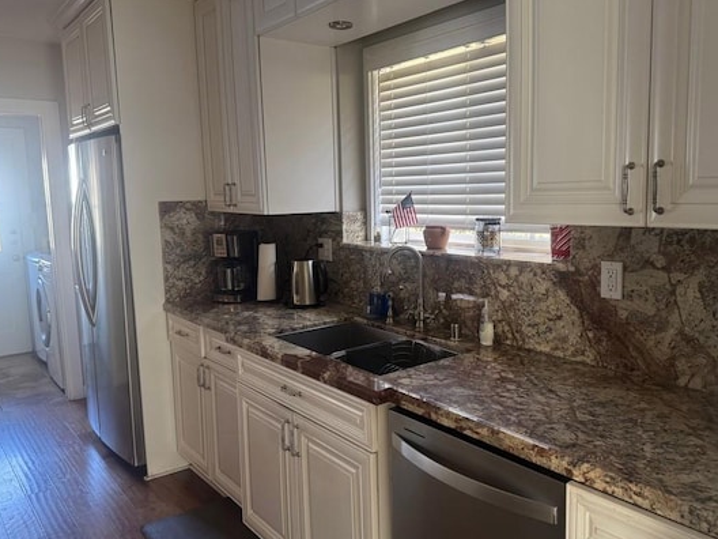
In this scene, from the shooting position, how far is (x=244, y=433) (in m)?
2.56

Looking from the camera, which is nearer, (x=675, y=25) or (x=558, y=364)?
(x=675, y=25)

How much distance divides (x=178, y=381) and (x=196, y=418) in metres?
0.27

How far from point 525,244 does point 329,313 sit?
1004 mm

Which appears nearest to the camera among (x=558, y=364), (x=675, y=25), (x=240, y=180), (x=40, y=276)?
(x=675, y=25)

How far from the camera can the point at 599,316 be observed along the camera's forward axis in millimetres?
1856

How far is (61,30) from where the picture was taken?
3.76 m

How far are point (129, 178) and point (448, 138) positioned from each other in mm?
1657

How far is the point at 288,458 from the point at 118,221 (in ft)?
5.41

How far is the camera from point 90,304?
3.52 meters

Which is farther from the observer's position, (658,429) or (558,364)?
(558,364)

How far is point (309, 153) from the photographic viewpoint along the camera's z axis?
299 centimetres

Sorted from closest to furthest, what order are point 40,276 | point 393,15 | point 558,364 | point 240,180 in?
point 558,364 → point 393,15 → point 240,180 → point 40,276

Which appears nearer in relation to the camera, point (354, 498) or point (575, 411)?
point (575, 411)

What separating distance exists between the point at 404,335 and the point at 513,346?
467mm

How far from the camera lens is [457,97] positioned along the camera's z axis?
2537 millimetres

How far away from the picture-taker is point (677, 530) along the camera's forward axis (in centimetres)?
109

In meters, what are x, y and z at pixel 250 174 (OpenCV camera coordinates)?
(-0.53, -0.47, 3.00)

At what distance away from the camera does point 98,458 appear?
3.60m

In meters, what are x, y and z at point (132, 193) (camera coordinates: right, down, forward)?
(-1.17, -0.39, 3.16)

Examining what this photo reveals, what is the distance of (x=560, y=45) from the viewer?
1517 mm

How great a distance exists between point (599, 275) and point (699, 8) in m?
0.83

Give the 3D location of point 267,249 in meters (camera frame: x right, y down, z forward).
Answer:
(-0.50, -0.11, 3.28)
